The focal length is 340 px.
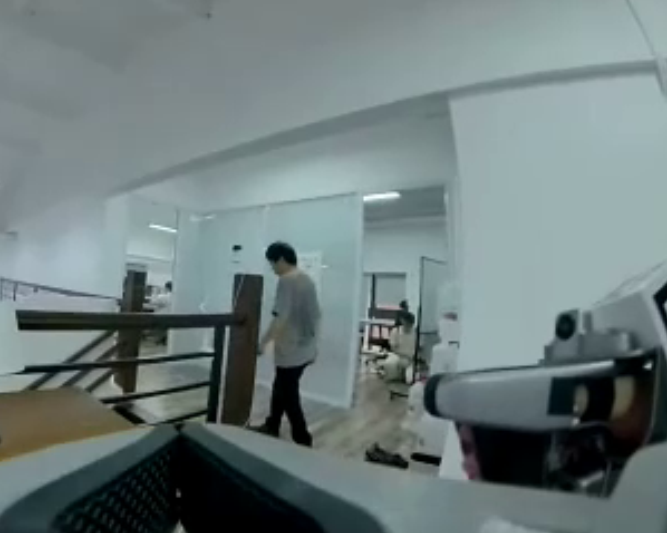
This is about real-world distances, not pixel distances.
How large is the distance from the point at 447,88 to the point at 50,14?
11.571ft

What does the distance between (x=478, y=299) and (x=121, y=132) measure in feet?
11.486

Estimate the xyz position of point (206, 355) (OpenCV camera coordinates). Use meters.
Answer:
(-0.725, 0.546, 1.876)

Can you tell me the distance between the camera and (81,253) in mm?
3577

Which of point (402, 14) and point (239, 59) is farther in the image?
point (239, 59)

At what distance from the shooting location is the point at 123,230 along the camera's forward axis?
3.677 m

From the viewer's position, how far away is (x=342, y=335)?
13.182ft

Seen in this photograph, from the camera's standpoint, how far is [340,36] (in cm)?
198.8

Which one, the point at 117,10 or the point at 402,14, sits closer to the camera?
the point at 402,14

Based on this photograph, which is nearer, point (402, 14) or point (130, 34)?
point (402, 14)

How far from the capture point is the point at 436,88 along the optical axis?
1.736 meters

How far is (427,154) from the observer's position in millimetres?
3742

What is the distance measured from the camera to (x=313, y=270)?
4.255 metres

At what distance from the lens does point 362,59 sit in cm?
191.7

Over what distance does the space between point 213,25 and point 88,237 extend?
3035mm

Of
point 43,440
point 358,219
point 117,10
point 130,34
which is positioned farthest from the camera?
point 358,219

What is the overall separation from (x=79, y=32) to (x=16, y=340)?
3.670m

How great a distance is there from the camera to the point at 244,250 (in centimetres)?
465.0

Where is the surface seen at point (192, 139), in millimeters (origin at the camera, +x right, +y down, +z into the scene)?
(-1068, -1054, 2457)

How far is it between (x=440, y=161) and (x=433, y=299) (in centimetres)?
180.1

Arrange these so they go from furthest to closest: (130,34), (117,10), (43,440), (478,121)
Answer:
1. (130,34)
2. (117,10)
3. (478,121)
4. (43,440)

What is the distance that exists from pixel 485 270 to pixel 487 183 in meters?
0.397

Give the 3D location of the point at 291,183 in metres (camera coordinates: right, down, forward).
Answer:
(-0.513, -1.077, 4.387)
